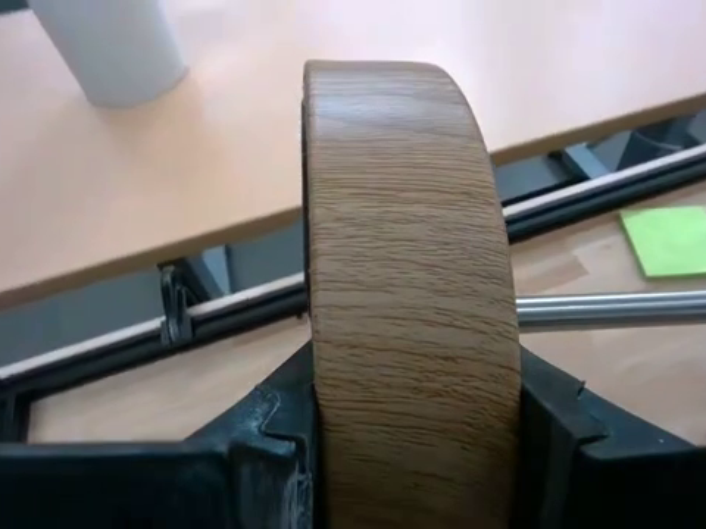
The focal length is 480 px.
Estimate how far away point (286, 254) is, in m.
0.521
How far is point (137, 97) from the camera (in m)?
0.679
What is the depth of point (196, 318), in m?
0.403
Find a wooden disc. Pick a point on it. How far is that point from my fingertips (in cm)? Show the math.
Where the fingertips would meet: pixel (413, 352), depth ≈ 11.0 cm
Wooden disc: pixel (411, 281), depth ≈ 7.9 cm
Ahead = object depth − fingertip depth = 7.9 − 11.0 = -3.1 cm
Right of the fingertips ≈ -0.3 cm
Down from the fingertips ≈ -1.7 cm
Distance = √(ahead² + right² + down²) = √((-3.1)² + (-0.3)² + (-1.7)²) = 3.5 cm
